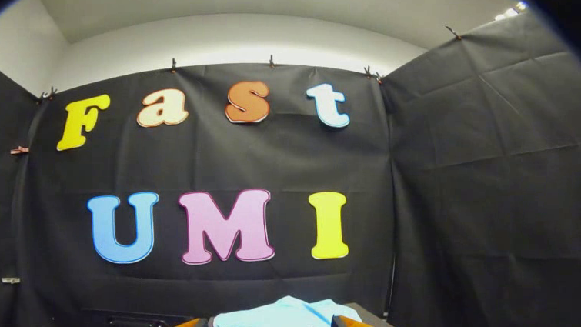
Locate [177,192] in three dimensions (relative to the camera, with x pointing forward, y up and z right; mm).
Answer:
(930, -118, -450)

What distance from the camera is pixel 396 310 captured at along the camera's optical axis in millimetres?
877

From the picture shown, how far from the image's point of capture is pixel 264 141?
109.8cm

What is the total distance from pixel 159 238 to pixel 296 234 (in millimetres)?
548

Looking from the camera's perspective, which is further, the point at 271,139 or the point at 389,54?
the point at 389,54

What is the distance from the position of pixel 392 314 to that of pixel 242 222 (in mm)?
845

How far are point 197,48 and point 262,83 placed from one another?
557mm

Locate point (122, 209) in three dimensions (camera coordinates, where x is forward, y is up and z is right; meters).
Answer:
(0.849, -0.180, -0.682)

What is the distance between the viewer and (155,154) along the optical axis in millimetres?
979

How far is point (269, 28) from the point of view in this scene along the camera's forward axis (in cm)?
159.2

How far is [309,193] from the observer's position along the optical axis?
103.6 centimetres

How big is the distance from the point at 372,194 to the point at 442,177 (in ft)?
1.111

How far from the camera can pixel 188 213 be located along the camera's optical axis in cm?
90.6

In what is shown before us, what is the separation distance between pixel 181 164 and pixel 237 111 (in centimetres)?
37.4

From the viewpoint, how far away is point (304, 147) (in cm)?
111.9

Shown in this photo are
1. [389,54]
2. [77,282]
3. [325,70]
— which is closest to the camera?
[77,282]

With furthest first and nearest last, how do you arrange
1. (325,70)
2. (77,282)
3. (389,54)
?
(389,54) > (325,70) > (77,282)

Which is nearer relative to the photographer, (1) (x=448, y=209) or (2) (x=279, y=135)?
(1) (x=448, y=209)

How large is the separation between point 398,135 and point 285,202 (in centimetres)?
65.7

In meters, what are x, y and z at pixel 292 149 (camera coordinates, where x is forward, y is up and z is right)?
(1.106, 0.071, 0.011)

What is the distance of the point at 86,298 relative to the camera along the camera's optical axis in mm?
644

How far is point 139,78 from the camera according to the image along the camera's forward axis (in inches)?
44.76

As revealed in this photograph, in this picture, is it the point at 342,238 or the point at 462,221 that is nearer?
the point at 462,221
